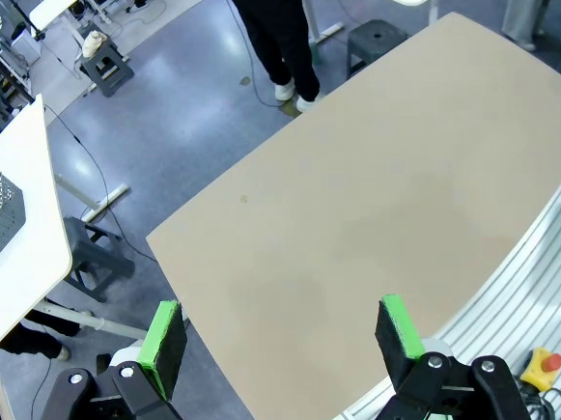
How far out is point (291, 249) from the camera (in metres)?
0.736

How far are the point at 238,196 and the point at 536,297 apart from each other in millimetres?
770

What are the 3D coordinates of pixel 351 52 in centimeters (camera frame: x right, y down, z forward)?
(38.5, -84.9, 173.9)

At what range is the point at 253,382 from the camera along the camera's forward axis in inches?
24.82

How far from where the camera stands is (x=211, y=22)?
9.473 feet

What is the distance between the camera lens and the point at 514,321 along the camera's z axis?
2.159 feet

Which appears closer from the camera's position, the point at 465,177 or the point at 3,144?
the point at 465,177

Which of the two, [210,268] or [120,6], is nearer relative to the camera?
[210,268]

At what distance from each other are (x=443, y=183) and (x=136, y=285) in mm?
1701

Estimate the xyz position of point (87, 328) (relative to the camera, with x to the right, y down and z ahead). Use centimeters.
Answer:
(-115.3, 70.8, 179.4)

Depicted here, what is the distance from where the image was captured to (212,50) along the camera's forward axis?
2643 millimetres

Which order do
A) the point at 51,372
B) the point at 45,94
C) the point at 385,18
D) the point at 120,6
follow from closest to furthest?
the point at 51,372
the point at 385,18
the point at 45,94
the point at 120,6

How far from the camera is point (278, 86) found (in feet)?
6.616

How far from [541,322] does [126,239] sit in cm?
207.7

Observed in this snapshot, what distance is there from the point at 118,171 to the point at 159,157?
35.3 centimetres

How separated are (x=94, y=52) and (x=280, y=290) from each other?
277.9 cm

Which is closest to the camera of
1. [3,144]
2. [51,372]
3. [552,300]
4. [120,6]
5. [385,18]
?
[552,300]

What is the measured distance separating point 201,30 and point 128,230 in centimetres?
196.5

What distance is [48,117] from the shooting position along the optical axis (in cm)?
300.4

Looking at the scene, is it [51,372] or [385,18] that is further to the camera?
[385,18]

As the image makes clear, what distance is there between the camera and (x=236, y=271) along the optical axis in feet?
2.443

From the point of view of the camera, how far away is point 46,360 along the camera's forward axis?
176.6 cm

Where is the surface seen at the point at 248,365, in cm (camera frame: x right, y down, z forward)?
(-6.3, 30.8, 64.8)
